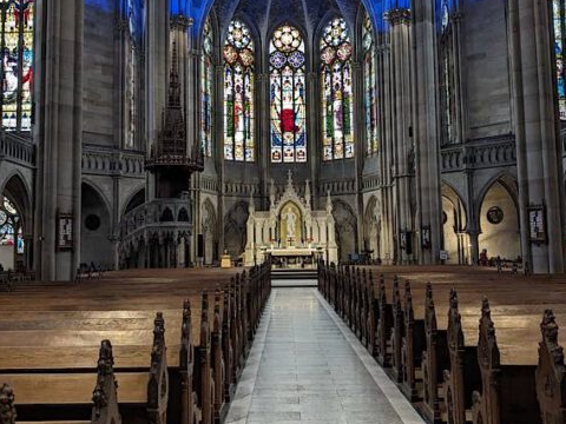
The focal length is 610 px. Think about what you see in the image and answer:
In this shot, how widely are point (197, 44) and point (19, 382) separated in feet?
105

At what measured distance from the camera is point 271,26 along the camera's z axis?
38.6 metres

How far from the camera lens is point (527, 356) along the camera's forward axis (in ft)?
13.7

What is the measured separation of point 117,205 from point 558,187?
1946 cm

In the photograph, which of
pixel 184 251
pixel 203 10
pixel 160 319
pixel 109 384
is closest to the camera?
pixel 109 384

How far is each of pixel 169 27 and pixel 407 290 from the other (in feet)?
74.6

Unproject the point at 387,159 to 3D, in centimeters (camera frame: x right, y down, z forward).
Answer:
(552, -279, 3258)

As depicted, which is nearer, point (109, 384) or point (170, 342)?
point (109, 384)

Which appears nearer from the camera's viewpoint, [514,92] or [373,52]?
[514,92]

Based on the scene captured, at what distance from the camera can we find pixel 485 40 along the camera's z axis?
30.2 m

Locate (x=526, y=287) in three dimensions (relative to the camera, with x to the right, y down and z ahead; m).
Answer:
(3.27, 1.02, 8.35)

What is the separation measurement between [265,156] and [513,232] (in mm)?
15165

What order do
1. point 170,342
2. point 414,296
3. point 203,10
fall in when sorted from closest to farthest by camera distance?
point 170,342 < point 414,296 < point 203,10

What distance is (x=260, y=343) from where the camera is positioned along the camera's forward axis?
10.5 meters

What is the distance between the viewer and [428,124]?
2606 centimetres

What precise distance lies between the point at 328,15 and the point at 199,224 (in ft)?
52.1

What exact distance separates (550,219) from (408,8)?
17499 mm

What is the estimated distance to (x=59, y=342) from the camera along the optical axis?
14.1 ft

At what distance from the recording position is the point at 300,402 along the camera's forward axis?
6.47m

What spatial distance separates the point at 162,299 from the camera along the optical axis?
24.4ft

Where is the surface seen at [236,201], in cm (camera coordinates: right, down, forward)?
(-278, -60, 3655)

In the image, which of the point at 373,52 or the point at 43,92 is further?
the point at 373,52

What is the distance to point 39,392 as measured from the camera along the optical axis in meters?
3.07
